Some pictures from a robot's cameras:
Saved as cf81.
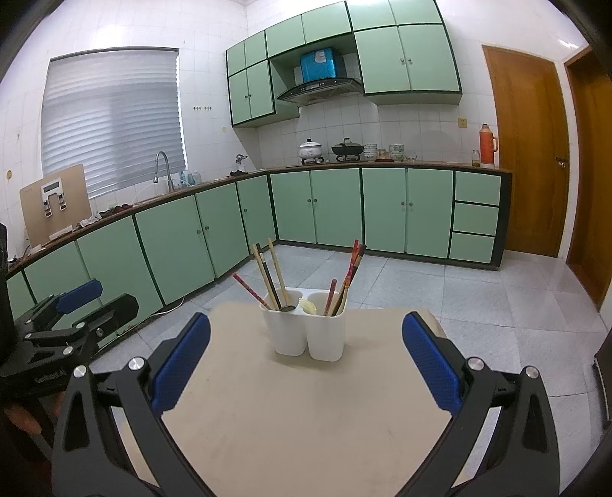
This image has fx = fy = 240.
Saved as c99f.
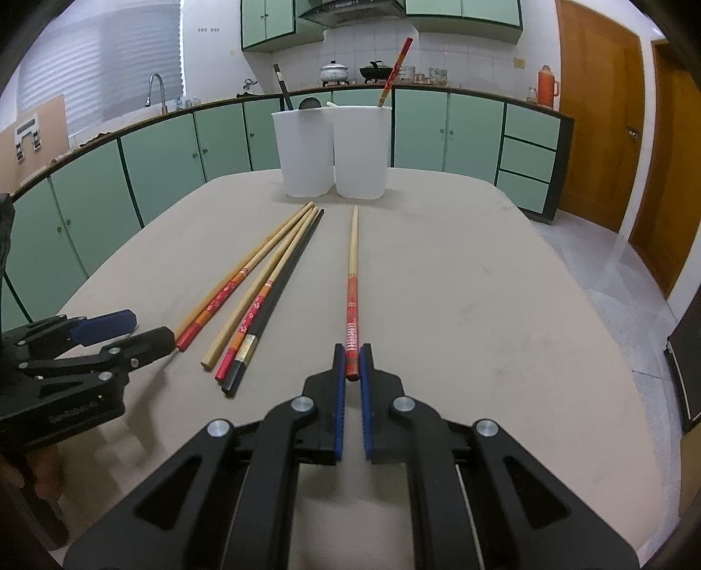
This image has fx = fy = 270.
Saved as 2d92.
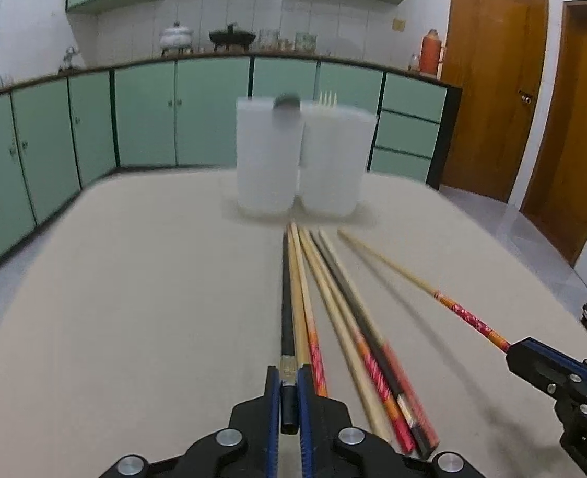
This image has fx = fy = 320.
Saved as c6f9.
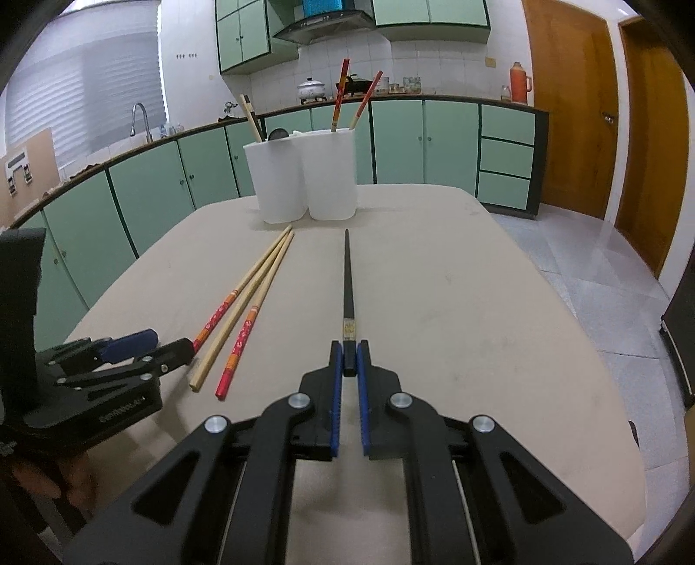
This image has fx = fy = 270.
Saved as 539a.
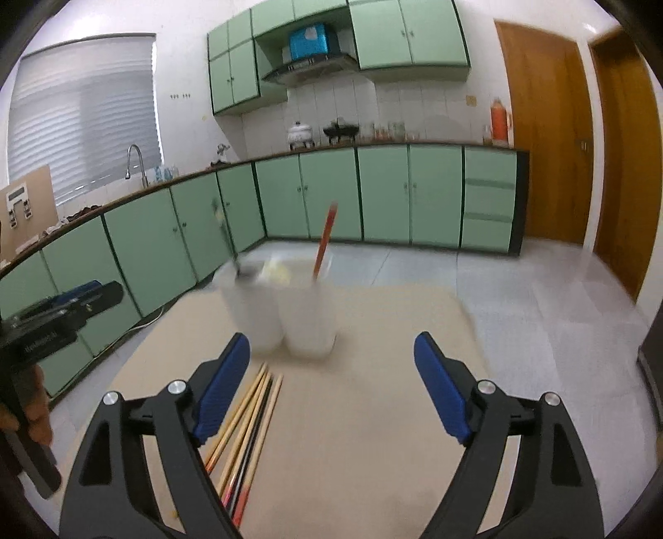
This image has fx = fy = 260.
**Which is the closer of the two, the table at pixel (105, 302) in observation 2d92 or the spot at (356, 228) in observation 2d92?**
The table at pixel (105, 302) in observation 2d92.

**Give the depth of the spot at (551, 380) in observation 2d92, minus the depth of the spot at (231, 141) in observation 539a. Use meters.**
-2.22 meters.

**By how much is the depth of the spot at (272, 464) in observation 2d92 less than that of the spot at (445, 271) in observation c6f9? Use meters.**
0.18 meters.

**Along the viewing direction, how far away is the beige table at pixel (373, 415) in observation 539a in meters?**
0.24 meters.

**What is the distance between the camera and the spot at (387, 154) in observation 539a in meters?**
1.55 meters.

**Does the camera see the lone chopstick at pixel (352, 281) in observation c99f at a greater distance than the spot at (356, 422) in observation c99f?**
Yes.

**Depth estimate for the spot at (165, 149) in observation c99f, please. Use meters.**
1.08 meters.

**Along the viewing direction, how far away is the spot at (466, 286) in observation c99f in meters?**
0.20 meters.

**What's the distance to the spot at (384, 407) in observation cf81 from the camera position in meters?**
0.30 meters.

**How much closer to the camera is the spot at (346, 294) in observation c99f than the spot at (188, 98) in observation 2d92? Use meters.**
1.55 meters.

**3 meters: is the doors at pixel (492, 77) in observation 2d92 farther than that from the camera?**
No.

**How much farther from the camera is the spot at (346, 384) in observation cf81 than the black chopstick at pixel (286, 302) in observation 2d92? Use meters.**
0.13 meters.

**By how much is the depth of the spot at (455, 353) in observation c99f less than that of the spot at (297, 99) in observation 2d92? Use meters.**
0.15 meters.

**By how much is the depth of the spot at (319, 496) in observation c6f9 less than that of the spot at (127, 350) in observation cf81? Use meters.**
0.96 meters.

